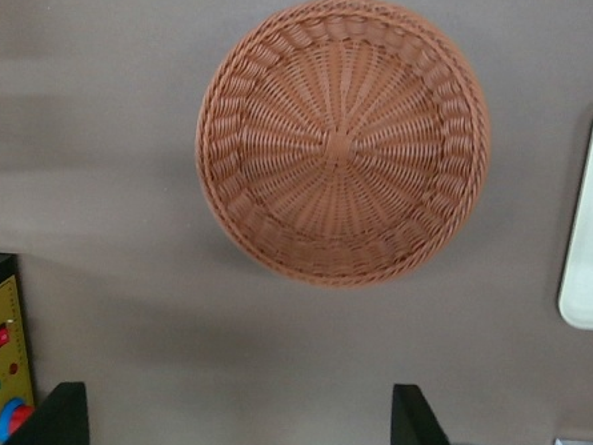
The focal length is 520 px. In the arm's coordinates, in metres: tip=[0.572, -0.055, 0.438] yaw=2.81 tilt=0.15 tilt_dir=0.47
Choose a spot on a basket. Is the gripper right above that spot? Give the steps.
Basket: at (341, 143)
Where the gripper would land: (309, 169)
Gap right in the image ≈ 0.035 m
Gap up in the image ≈ 0.029 m
Image right, in the arm's axes = (cos(yaw), sin(yaw)) = (cos(2.81), sin(2.81)) = (-0.946, 0.326)
Image up, in the arm's axes = (-sin(yaw), cos(yaw)) = (-0.326, -0.946)
Move = gap right × image right + gap up × image up = 0.035 × (-0.946, 0.326) + 0.029 × (-0.326, -0.946) = (-0.043, -0.016) m
New position = tip + move = (0.572, -0.055) + (-0.043, -0.016) = (0.529, -0.071) m
Length of the move = √((-0.043)² + (-0.016)²) = 0.046 m
Lined up (within 0.02 m)? 0.046 ≥ 0.02, so no
